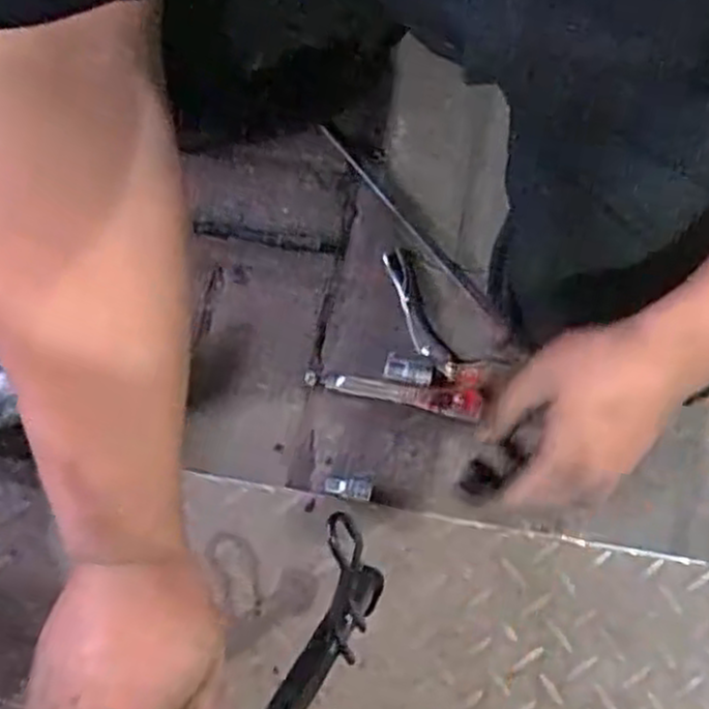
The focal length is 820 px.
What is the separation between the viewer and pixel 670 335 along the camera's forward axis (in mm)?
421

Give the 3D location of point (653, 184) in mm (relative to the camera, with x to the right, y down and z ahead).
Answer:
(186, -105, 501)

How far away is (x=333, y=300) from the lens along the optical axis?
733mm

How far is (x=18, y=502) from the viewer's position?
694 millimetres

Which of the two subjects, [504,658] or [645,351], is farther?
[504,658]

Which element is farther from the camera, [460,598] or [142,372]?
[460,598]

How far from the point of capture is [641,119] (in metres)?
0.484

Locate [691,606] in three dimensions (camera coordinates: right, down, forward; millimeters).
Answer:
(279, 208, 659)

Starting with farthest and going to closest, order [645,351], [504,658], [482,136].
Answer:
[482,136] → [504,658] → [645,351]

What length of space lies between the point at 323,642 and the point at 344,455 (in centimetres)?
19.4

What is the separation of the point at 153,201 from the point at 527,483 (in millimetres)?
234

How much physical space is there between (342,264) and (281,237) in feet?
0.194

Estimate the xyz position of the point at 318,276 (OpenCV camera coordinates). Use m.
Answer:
(-0.032, -0.069, 0.737)

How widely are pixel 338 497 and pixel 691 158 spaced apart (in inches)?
14.74

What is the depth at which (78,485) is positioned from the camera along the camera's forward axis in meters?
0.368

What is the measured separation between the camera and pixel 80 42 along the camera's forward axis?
0.323 metres

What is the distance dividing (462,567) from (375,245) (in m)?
0.288

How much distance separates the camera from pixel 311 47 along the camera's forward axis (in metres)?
0.731

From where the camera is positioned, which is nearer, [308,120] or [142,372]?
[142,372]

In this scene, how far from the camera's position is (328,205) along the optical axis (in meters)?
0.745

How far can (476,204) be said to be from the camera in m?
0.728

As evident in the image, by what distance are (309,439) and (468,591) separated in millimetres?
183

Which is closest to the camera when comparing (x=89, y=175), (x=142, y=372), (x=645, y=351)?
(x=89, y=175)
